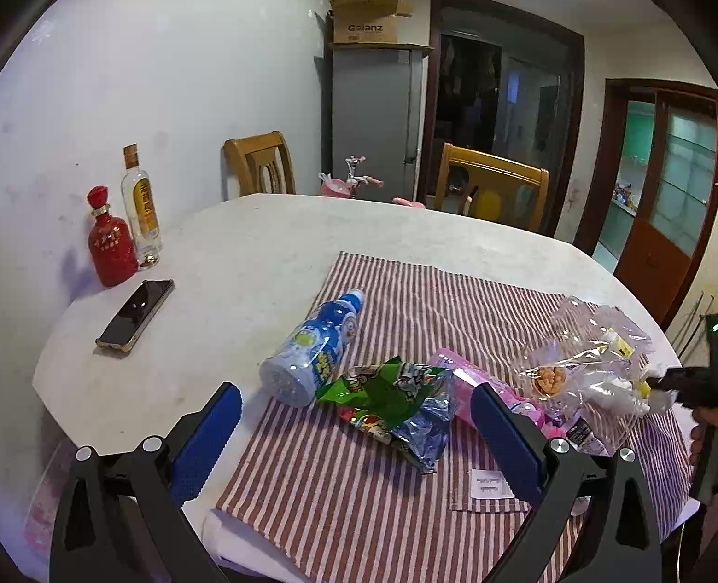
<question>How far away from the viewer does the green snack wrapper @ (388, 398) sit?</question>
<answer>0.238 m</answer>
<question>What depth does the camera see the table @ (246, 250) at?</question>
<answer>0.521 m</answer>
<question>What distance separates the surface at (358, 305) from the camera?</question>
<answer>0.346 m</answer>
